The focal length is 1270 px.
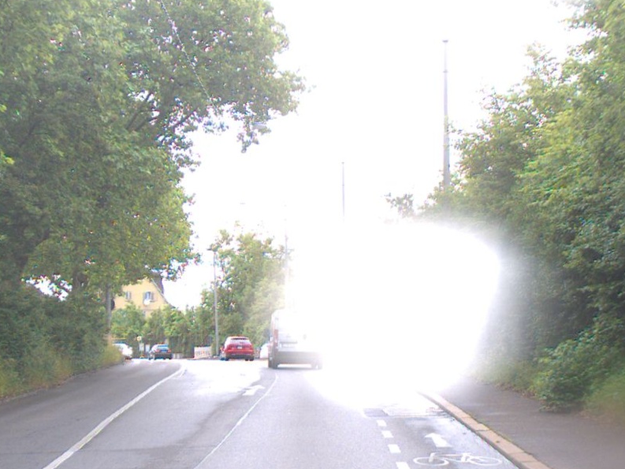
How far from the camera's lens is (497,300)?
109 feet

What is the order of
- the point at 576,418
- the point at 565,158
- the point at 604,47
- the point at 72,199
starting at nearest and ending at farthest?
the point at 604,47 < the point at 576,418 < the point at 565,158 < the point at 72,199

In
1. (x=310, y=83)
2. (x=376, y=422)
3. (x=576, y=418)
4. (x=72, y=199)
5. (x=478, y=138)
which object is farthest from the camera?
(x=310, y=83)

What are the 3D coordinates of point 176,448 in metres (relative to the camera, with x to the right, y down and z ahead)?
(-1.72, 2.57, 15.93)

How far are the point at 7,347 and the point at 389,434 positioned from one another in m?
16.8

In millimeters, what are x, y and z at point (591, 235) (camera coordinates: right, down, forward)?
(4201, 18, 19186)

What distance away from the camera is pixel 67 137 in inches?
1273

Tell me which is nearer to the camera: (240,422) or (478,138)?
(240,422)

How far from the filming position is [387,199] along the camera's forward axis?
56.6m

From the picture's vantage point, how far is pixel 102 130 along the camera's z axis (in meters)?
32.7

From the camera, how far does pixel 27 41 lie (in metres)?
25.3

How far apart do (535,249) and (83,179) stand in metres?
16.5

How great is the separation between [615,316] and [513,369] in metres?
8.01

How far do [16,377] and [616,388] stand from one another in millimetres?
17092

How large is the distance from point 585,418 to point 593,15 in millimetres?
5322

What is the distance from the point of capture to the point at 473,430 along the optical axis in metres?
17.6

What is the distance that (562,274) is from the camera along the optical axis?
23025 millimetres

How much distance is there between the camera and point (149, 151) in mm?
40552

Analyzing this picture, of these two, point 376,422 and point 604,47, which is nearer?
point 604,47

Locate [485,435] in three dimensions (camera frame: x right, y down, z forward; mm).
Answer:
(2282, 2519, 16645)

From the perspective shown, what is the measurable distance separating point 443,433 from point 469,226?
15.3 m

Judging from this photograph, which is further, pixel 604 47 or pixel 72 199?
pixel 72 199

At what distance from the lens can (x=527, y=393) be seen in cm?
2428
